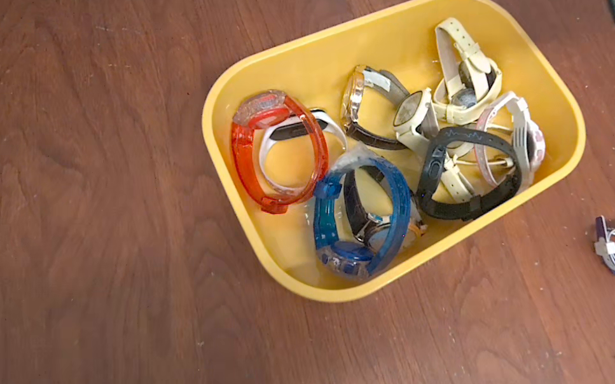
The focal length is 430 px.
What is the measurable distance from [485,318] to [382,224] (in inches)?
3.93

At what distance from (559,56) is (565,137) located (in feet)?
0.443

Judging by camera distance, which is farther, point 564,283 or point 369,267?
point 564,283

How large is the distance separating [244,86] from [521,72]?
0.210 m

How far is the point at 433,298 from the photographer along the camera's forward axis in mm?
294

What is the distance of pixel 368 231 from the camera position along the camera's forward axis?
285mm

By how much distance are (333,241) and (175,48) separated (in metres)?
0.202

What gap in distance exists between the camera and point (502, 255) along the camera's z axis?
0.303 m

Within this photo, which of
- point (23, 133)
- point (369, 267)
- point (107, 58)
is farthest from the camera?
point (107, 58)

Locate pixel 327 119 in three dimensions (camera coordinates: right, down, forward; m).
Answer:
(0.017, -0.051, 0.326)

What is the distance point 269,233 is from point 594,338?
0.245m

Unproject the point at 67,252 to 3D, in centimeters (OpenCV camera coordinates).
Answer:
(-14.9, 3.6, 31.1)

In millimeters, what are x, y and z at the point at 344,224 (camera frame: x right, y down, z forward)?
(28, 22, 305)

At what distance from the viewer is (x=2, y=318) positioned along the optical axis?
11.70 inches

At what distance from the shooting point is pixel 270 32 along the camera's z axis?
377 mm

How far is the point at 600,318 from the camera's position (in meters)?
0.285

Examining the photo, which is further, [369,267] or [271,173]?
[271,173]

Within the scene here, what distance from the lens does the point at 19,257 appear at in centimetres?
31.1

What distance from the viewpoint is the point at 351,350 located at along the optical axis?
28.4 cm

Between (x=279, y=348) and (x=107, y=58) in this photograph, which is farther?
(x=107, y=58)

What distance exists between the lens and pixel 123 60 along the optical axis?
36.5 centimetres

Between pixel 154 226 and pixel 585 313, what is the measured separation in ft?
1.027

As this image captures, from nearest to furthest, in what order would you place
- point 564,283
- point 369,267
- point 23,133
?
point 369,267, point 564,283, point 23,133
